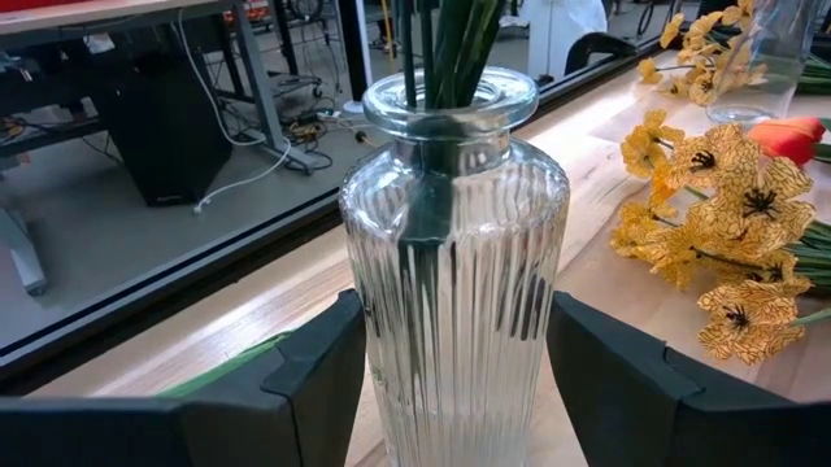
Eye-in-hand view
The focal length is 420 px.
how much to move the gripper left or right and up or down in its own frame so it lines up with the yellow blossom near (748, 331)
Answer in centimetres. right 11.2; down 3.0
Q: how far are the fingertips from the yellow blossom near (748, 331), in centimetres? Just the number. 12.2
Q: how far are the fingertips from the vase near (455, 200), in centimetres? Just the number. 4.0
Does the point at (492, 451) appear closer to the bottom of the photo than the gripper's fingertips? yes
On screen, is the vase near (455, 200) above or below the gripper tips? above
